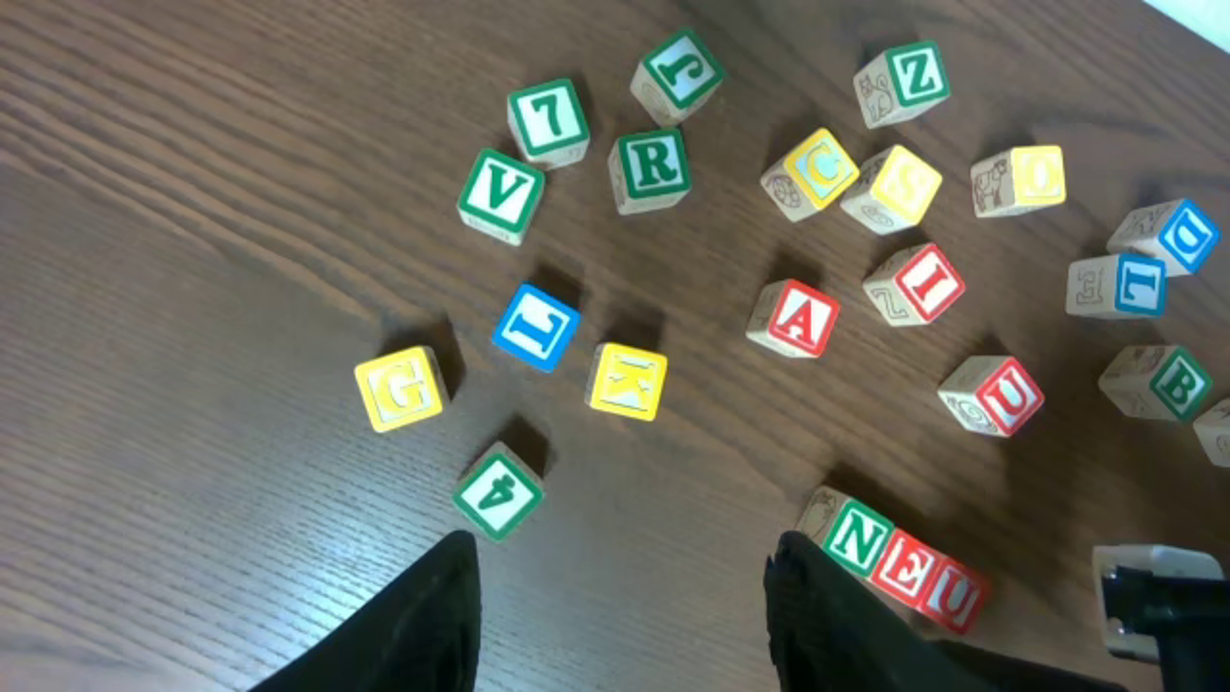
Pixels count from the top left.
Where, left or right, would the yellow cube seen at (398, 377) be in a top-bottom flipped copy of the picture? Answer: Left.
Quick one: tapping the yellow-topped cube seen at (886, 200) to move it farther from the yellow cube seen at (398, 377). left or right side, as seen in the image? Answer: Left.
Would a person facing the camera see the yellow-topped cube seen at (886, 200) to the right of the blue cube seen at (541, 323)? Answer: No.
